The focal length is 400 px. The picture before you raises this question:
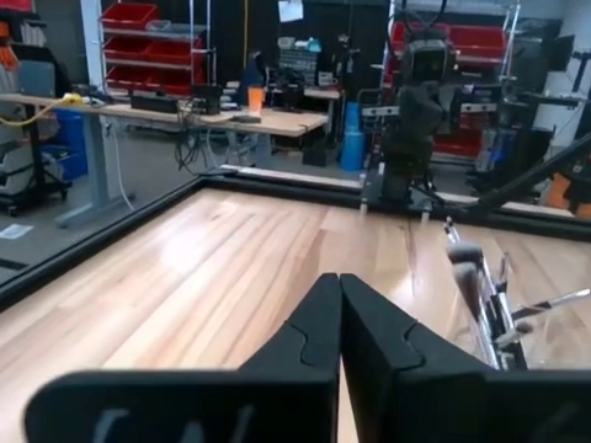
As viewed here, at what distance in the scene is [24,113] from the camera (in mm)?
2501

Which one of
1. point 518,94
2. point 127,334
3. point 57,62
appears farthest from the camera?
point 518,94

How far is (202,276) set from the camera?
47.1cm

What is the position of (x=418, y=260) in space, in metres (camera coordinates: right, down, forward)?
(0.170, 0.054, 0.550)

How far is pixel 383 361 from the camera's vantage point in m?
0.063

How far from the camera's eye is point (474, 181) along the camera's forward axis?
3.712 metres

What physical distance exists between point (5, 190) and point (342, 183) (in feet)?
8.842

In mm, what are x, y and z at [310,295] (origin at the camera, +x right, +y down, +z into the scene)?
(4, 17, 90)

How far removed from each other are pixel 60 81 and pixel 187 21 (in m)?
2.857

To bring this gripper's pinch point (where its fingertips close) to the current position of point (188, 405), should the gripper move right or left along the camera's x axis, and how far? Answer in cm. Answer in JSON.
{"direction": "left", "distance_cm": 2.2}

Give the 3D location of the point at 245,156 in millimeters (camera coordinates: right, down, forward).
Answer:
(-346, -450, 2795)

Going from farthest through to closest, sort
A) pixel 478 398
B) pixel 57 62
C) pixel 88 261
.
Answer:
pixel 57 62
pixel 88 261
pixel 478 398

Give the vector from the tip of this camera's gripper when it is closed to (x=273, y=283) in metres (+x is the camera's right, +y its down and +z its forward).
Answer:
(-0.037, 0.053, 0.358)

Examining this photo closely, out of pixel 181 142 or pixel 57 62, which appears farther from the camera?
pixel 57 62

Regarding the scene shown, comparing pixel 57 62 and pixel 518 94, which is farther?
pixel 518 94

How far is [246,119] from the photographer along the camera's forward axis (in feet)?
6.763

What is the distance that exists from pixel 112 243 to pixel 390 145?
17.76 inches

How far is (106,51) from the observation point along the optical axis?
487.9 cm

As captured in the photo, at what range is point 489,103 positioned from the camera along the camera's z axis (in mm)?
508

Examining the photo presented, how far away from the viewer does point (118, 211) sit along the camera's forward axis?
9.042 ft

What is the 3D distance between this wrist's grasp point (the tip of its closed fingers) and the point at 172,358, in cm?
27.7

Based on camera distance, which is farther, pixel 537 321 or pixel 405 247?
pixel 405 247

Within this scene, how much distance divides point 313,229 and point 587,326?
0.368m

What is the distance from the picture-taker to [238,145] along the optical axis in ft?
9.159

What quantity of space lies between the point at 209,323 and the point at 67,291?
0.164 m

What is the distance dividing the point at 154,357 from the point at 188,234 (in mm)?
257

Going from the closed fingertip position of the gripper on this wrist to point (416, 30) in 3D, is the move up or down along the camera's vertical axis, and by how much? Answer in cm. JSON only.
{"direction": "up", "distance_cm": 28.1}
